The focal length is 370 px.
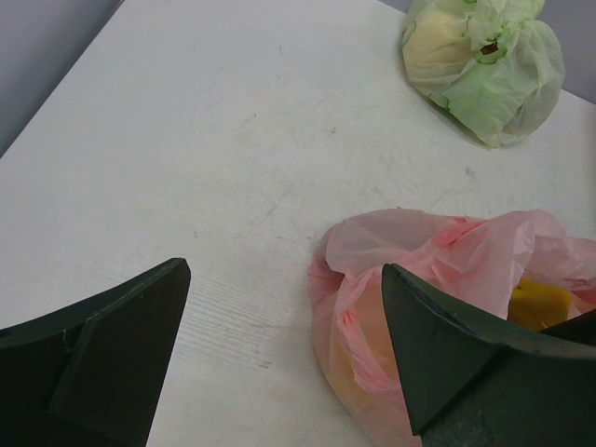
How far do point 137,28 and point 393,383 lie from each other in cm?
45.0

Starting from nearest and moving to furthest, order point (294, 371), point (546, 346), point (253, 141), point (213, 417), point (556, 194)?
point (546, 346) < point (213, 417) < point (294, 371) < point (253, 141) < point (556, 194)

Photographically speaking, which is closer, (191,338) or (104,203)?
(191,338)

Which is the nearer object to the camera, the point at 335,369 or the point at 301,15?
the point at 335,369

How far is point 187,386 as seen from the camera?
0.979 feet

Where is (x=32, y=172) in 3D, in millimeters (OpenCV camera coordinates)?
(-239, -50, 327)

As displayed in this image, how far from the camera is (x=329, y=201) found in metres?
0.401

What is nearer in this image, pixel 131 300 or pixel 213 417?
pixel 131 300

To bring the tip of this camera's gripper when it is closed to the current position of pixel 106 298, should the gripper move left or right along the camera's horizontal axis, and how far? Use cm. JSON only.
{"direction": "left", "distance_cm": 4.7}

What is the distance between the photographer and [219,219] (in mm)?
359

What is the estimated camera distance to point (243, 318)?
0.330m

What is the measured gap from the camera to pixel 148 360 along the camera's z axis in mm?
112

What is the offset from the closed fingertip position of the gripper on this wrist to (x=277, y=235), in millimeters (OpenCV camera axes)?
(-13, -10, 220)

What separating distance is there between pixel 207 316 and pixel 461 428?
0.893 feet

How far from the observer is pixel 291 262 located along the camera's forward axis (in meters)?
0.363

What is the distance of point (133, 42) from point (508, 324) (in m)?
0.462

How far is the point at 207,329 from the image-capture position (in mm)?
319

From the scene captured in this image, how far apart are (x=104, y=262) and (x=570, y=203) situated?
587mm

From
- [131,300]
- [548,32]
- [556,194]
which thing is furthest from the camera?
[556,194]

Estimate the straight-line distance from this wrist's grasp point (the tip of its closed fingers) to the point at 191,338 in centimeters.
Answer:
19.9

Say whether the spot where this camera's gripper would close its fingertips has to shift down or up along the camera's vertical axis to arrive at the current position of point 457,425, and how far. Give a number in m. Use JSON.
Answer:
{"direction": "down", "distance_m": 0.026}

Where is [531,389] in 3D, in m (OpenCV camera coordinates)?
(0.036, 0.025, 0.055)

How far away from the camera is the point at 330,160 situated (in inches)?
16.59

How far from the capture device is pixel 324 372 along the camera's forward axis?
323 mm

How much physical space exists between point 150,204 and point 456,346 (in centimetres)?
32.1

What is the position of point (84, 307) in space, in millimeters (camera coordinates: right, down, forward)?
(-54, 21, 93)

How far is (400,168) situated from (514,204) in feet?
0.549
